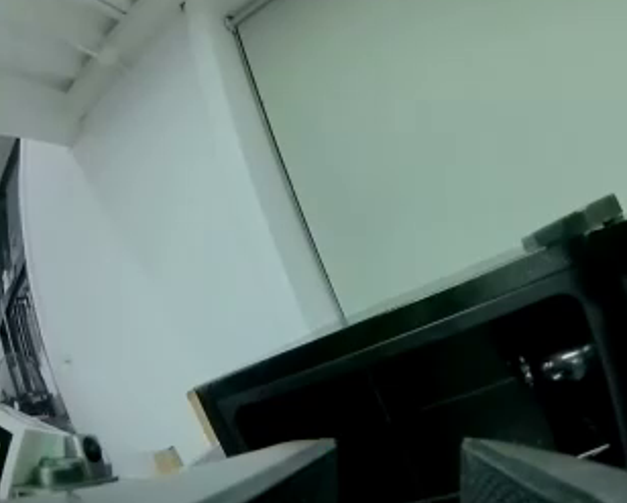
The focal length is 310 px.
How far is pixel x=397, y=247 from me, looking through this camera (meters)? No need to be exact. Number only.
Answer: 1.02
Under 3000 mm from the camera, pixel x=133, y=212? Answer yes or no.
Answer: Yes.
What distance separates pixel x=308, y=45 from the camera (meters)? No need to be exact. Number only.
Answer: 1.21
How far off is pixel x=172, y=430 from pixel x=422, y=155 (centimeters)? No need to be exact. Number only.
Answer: 165
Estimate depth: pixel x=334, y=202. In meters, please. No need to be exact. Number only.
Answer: 1.14
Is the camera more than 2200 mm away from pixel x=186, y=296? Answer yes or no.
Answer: No.
